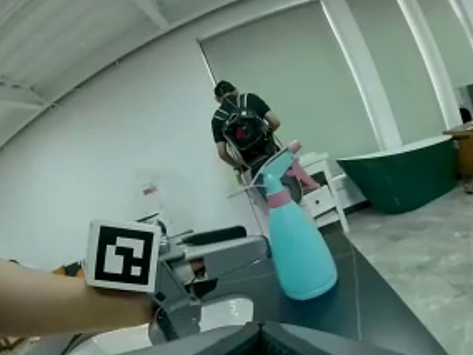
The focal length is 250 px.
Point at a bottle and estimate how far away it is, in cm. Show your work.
Pixel: (300, 244)
Edges: (270, 162), (315, 297)
Size in pixels = √((315 − 270)² + (297 − 162)²) = 142 px
Real size ≈ 19.2 cm
Depth = focal length × real size ÷ size in pixels = 250 × 19.2 ÷ 142 = 33.8 cm
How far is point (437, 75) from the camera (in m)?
2.552
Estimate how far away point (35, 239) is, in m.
3.023
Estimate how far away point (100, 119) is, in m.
2.742
